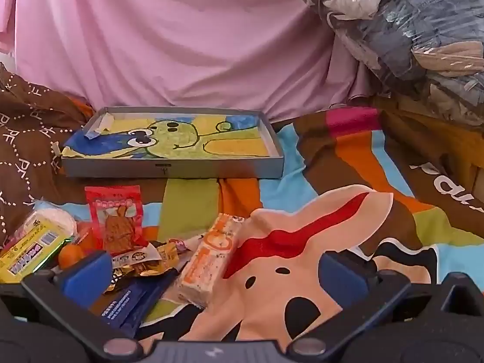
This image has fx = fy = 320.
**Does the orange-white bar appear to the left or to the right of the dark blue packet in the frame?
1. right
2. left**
1

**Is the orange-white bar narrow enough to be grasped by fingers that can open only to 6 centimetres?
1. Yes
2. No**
1

